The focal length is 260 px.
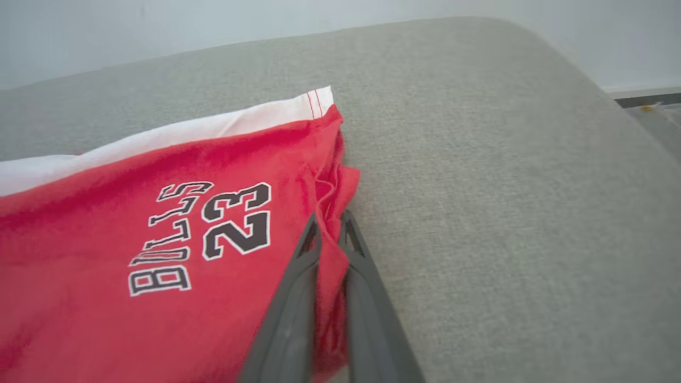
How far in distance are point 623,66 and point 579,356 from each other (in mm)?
798

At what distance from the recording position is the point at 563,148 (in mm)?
178

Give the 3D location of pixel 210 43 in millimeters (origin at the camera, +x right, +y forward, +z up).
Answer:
(-208, 418, 237)

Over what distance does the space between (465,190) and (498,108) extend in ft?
0.302

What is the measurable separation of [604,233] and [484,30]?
243mm

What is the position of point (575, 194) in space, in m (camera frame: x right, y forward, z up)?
(0.145, 0.156, -0.003)

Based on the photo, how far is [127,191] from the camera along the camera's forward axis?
148mm

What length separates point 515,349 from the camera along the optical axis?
112mm

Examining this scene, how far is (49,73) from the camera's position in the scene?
407mm

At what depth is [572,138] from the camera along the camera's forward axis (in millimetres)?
184

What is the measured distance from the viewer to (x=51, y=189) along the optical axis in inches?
5.39

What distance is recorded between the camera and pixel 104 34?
381mm

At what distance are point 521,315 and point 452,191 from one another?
0.231 ft

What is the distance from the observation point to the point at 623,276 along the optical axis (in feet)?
0.423

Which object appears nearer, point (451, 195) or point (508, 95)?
point (451, 195)

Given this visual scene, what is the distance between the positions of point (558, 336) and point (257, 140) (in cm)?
18.4

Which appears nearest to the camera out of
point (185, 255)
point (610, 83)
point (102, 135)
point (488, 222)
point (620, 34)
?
point (185, 255)

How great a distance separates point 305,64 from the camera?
0.241 meters

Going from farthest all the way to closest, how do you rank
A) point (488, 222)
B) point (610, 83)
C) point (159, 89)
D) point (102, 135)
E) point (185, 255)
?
point (610, 83)
point (159, 89)
point (102, 135)
point (488, 222)
point (185, 255)

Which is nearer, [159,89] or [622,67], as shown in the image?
[159,89]

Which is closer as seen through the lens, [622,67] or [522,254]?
[522,254]

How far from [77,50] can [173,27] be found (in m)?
0.161

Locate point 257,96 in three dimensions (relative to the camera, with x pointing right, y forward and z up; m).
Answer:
(-0.066, 0.211, 0.076)
